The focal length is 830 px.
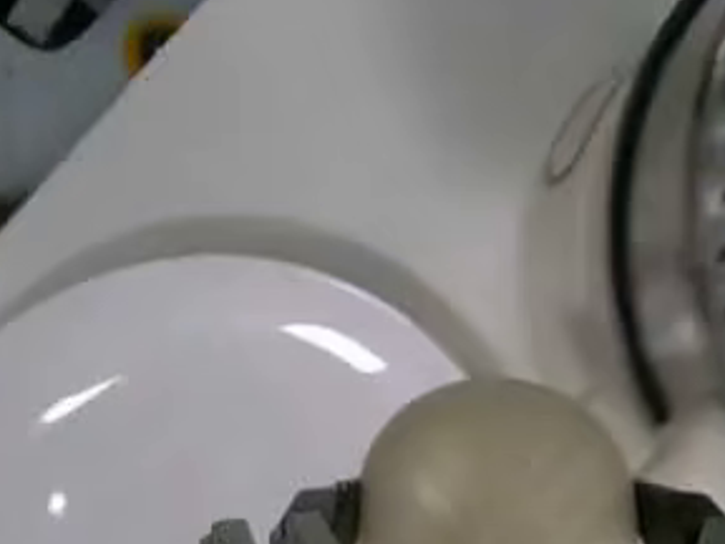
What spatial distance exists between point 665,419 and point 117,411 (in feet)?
0.877

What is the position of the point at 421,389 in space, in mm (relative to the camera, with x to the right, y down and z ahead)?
(32, 62, 432)

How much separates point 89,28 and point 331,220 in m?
0.617

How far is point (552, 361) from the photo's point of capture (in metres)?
0.461

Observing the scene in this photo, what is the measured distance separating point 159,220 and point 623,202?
24.6 cm

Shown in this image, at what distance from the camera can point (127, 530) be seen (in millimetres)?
422

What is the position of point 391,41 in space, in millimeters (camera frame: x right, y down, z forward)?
(18, -129, 470)

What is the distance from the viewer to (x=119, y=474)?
42.4 centimetres

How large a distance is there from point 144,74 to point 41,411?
18.0 centimetres

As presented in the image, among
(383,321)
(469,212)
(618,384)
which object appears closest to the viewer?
(618,384)

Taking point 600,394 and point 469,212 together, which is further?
point 469,212

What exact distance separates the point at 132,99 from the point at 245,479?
0.677 ft

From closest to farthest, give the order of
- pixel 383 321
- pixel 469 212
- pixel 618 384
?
pixel 618 384
pixel 383 321
pixel 469 212

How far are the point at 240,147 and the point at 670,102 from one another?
24.3 centimetres

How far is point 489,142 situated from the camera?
18.54 inches

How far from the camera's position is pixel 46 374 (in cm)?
41.5

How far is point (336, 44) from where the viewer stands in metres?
0.466

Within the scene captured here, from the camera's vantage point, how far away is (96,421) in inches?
16.66

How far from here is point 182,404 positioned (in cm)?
43.0

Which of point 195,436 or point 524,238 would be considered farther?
point 524,238

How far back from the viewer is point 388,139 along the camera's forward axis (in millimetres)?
464

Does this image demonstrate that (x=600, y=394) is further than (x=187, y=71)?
No

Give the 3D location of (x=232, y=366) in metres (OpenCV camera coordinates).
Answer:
(-0.065, 0.049, 0.433)
